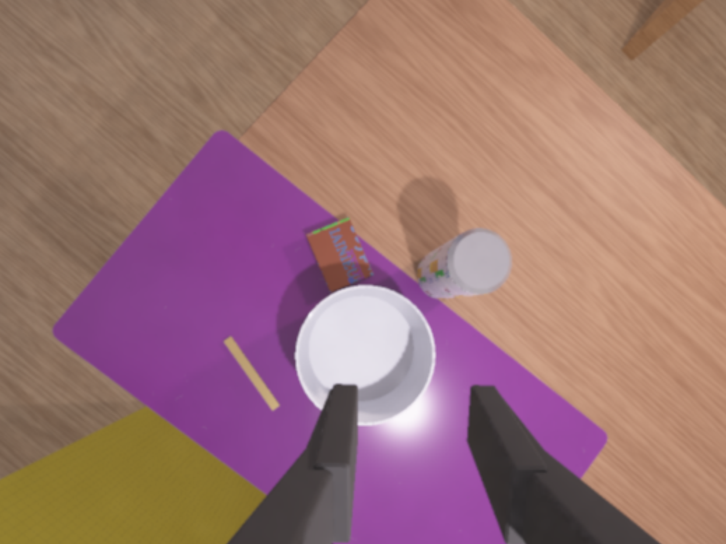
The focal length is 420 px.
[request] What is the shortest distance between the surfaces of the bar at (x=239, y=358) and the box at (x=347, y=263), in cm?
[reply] 11.2 cm
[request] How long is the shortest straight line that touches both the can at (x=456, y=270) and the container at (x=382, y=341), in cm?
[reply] 2.8 cm
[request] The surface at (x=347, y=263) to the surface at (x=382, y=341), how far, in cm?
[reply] 9.2 cm
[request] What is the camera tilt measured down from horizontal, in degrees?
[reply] 84 deg
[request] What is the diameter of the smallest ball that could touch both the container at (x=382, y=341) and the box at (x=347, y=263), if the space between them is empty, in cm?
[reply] 0.8 cm
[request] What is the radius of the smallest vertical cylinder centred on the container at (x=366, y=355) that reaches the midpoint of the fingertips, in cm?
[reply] 1.5 cm
